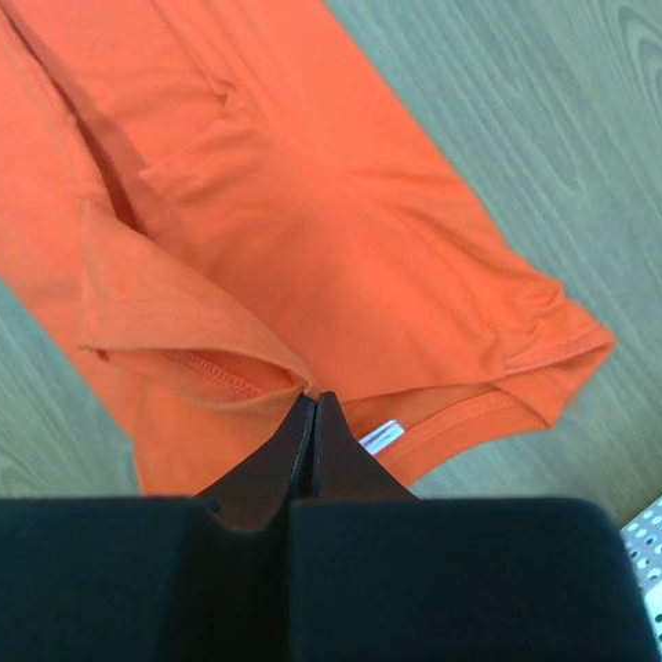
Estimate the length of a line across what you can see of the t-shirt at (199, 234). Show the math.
True size ≈ 24.0 cm
Edges: (65, 352), (380, 77)
Size in the image = √((380 - 65)² + (352 - 77)²) = 418 px
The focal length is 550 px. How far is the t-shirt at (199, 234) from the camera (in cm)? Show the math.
Depth = focal length × true size / size in the image = 550 × 24.0 / 418 = 31.6 cm
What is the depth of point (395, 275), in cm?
30.9
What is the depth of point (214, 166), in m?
0.30
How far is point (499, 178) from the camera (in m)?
0.31
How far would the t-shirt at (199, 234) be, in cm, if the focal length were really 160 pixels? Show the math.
Depth = focal length × true size / size in the image = 160 × 24.0 / 418 = 9.2 cm
